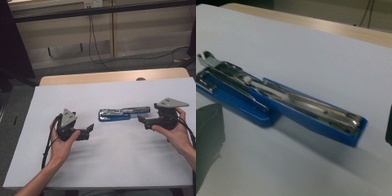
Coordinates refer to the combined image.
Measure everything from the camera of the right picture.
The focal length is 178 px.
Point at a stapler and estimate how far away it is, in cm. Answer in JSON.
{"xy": [275, 101], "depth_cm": 16.8}
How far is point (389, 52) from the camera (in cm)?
27.0
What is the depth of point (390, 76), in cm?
23.1
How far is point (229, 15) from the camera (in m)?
0.435
